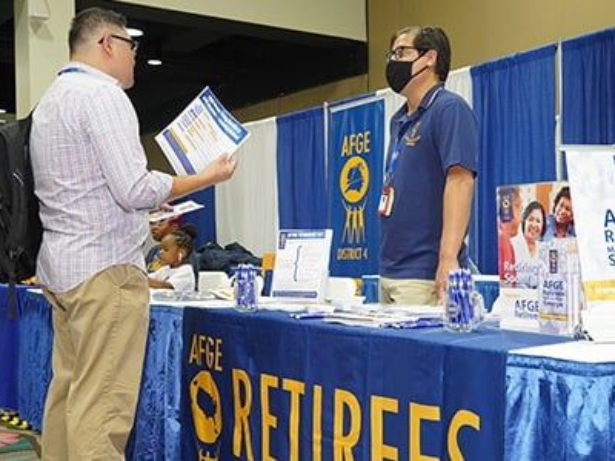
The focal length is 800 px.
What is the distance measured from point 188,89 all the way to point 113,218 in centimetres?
868

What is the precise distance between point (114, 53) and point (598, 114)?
3324 mm

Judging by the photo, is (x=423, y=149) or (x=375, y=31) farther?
(x=375, y=31)

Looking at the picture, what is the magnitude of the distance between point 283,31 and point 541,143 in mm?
2754

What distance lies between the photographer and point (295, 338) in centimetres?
165

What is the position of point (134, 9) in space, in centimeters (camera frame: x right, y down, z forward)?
(-126, -160, 582)

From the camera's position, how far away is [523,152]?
4.72 m

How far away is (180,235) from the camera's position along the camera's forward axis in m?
4.25

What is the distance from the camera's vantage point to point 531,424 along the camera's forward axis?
1.16 metres

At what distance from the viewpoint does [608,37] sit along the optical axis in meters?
4.33

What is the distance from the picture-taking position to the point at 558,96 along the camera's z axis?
4.61 m

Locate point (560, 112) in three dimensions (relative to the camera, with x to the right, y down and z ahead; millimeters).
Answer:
(1424, -662, 4562)

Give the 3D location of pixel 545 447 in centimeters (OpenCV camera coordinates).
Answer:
(34, 31, 116)

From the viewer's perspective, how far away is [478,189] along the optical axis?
502 cm

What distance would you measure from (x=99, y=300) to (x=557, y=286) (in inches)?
34.8

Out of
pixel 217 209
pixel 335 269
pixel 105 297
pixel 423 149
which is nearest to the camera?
pixel 105 297

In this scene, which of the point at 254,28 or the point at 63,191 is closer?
the point at 63,191

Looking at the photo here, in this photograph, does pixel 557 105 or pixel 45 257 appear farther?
pixel 557 105

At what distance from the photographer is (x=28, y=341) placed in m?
3.33

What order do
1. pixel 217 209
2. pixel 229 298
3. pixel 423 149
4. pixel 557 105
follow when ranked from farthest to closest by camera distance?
pixel 217 209, pixel 557 105, pixel 229 298, pixel 423 149

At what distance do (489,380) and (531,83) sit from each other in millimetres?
3753

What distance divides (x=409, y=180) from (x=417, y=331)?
61cm

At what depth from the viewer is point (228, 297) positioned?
2.33m
